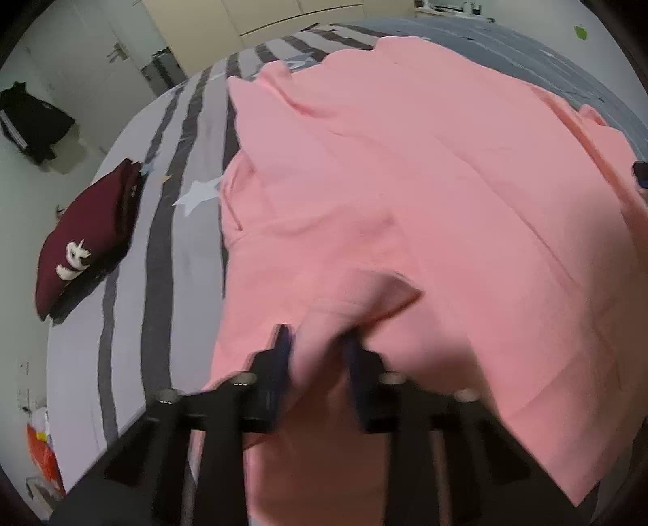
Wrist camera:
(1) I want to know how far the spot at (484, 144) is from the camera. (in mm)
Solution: 169 mm
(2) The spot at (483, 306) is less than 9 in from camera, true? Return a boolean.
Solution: true
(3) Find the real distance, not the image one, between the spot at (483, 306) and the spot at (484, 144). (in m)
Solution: 0.155 m
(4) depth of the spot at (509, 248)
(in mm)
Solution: 125 mm
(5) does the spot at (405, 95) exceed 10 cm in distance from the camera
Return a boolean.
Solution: true
